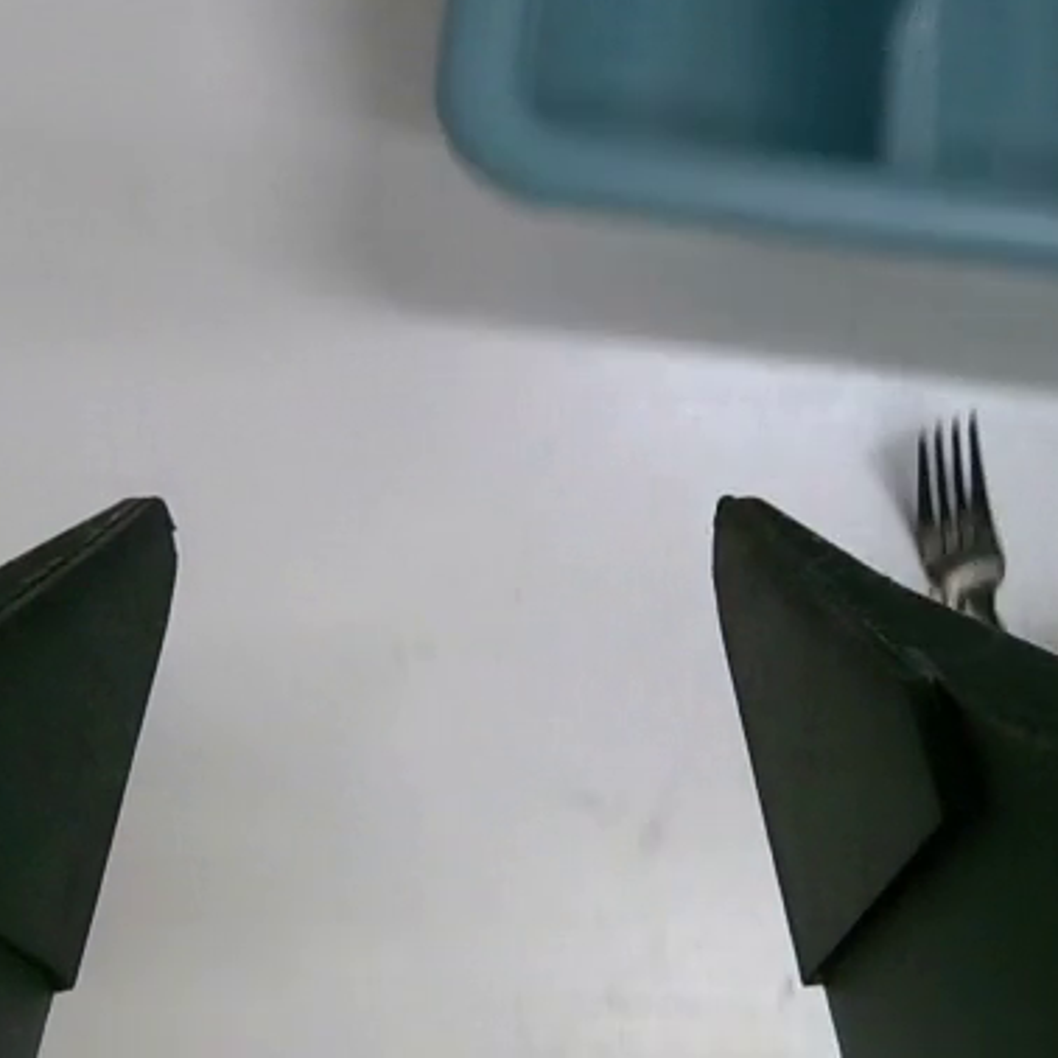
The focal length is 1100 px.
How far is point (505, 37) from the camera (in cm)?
26.5
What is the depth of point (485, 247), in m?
0.353
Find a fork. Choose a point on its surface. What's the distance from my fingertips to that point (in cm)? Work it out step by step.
Where the fingertips would meet: pixel (435, 521), depth ≈ 14.9 cm
Fork: pixel (958, 538), depth ≈ 35.6 cm
Ahead = object depth - fingertip depth = 35.6 - 14.9 = 20.7 cm
Right of the fingertips ≈ 16.3 cm
Down from the fingertips ≈ 2.8 cm
Straight-line distance = √(ahead² + right² + down²) = √(20.7² + 16.3² + 2.8²) = 26.5 cm
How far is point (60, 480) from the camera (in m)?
0.332
